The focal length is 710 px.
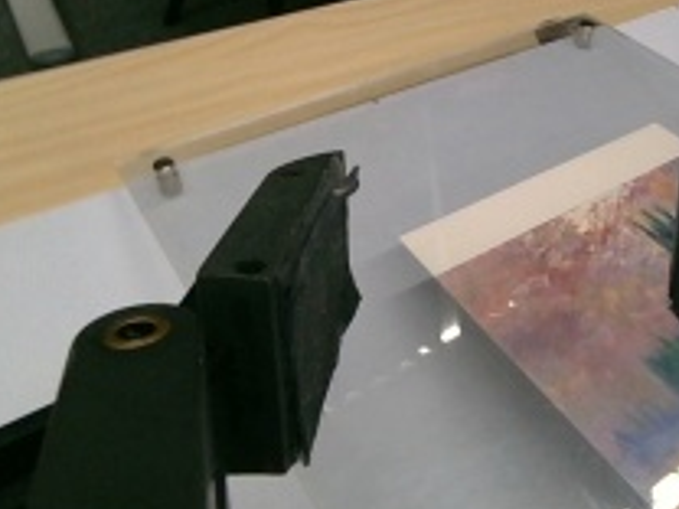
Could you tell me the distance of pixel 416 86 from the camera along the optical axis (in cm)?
32.3

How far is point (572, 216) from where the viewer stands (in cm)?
24.2

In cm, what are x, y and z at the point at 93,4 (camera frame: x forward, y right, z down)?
(136.2, -44.3, -45.9)

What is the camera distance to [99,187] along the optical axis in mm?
308

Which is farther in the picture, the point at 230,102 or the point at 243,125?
the point at 230,102

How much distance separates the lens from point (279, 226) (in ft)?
0.29

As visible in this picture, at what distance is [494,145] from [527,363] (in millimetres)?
124

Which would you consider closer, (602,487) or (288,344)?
(288,344)

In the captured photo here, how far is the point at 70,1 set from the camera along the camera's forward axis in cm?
136.6

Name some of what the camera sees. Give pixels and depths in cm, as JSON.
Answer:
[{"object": "panel", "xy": [429, 468], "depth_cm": 18.5}]

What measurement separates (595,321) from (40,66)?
1.23 m

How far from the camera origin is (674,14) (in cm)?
36.8

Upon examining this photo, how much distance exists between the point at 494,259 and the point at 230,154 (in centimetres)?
12.1

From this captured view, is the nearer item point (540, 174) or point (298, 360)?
point (298, 360)

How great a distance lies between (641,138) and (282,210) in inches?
8.92

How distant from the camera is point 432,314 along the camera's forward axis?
0.741ft

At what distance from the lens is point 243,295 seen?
0.08 m

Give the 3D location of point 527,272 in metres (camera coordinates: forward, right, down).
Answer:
(0.225, 0.061, 0.006)
